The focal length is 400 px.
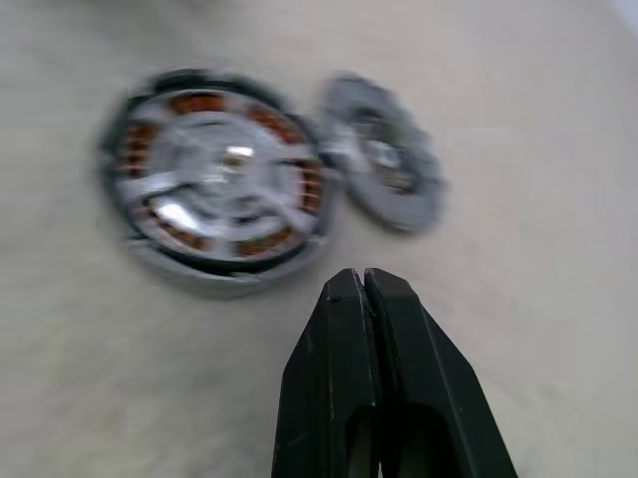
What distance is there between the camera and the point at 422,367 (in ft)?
0.20

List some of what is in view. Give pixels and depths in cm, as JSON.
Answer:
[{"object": "spoked rotor", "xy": [214, 194], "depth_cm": 14.9}]

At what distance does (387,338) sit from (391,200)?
142mm

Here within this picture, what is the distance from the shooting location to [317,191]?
0.17 metres

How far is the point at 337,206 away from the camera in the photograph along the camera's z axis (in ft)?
0.61

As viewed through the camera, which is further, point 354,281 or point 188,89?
point 188,89

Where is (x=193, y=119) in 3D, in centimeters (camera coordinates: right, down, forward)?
(-4.9, -4.9, 15.8)

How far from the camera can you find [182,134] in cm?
15.4

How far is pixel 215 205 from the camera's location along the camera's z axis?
14.8 centimetres

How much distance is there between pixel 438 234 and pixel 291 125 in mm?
99

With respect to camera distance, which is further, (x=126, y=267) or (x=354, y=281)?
(x=126, y=267)

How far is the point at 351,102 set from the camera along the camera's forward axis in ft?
0.71

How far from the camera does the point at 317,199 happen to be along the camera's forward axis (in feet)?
0.55

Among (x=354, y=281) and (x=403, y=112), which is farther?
(x=403, y=112)

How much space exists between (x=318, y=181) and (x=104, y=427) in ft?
0.39

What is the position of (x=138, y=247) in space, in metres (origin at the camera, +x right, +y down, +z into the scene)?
(-0.062, 0.002, 0.138)

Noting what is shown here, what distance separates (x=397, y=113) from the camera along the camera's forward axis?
232 millimetres

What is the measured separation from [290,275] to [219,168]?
0.05 metres
